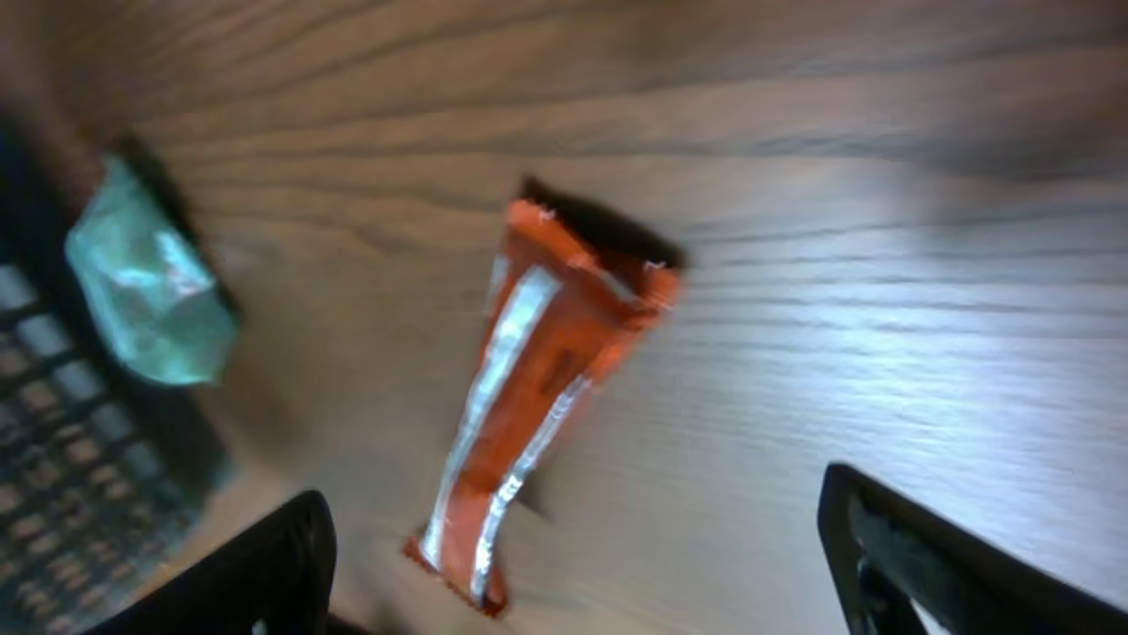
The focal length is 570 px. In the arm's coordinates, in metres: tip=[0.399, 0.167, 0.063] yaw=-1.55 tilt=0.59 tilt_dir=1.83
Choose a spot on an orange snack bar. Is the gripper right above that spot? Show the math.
Orange snack bar: pixel (586, 270)
Spot straight below the gripper: (716, 322)
Gap right in the image ≈ -0.032 m
Gap up in the image ≈ 0.012 m
Image right, in the arm's axes = (cos(yaw), sin(yaw)) = (cos(-1.55), sin(-1.55)) = (0.021, -1.000)
Image up, in the arm's axes = (-sin(yaw), cos(yaw)) = (1.000, 0.021)
Move = gap right · image right + gap up · image up = -0.032 · (0.021, -1.000) + 0.012 · (1.000, 0.021) = (0.011, 0.032) m
New position = tip + move = (0.399, 0.167) + (0.011, 0.032) = (0.410, 0.199) m
Distance to move = √(0.011² + 0.032²) = 0.034 m
Lined up (within 0.02 m)? 0.034 ≥ 0.02, so no
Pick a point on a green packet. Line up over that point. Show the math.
Green packet: pixel (150, 288)
Spot straight below the gripper: (716, 322)
Gap right in the image ≈ -0.273 m
Gap up in the image ≈ -0.060 m (measured in the arm's xy plane; from this camera angle, the point appears above the landing spot)
Image right, in the arm's axes = (cos(yaw), sin(yaw)) = (cos(-1.55), sin(-1.55)) = (0.021, -1.000)
Image up, in the arm's axes = (-sin(yaw), cos(yaw)) = (1.000, 0.021)
Move = gap right · image right + gap up · image up = -0.273 · (0.021, -1.000) + (-0.060) · (1.000, 0.021) = (-0.066, 0.272) m
New position = tip + move = (0.399, 0.167) + (-0.066, 0.272) = (0.333, 0.439) m
Distance to move = √((-0.066)² + 0.272²) = 0.280 m
Already lined up (within 0.02 m)? 0.280 ≥ 0.02, so no
